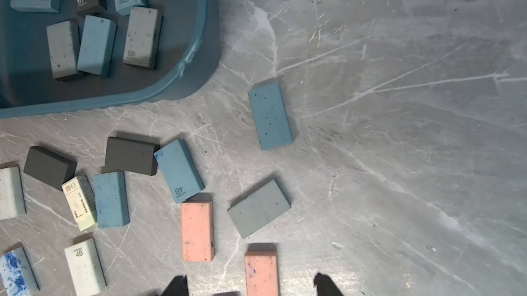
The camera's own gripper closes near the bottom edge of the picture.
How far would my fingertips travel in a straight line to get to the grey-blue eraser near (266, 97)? 0.131 meters.
